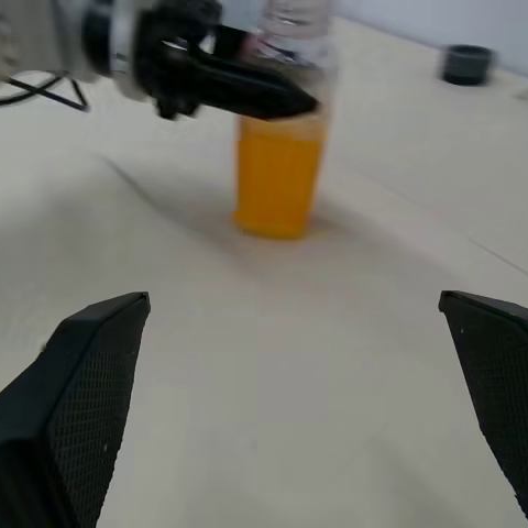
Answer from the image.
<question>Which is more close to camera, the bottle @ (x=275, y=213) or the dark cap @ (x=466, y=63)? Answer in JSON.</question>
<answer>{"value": "bottle"}</answer>
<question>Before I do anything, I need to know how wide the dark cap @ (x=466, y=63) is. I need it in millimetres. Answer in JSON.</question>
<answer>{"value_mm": 59}</answer>
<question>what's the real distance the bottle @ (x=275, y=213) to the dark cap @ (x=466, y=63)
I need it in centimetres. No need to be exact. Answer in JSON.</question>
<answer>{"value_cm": 43}</answer>
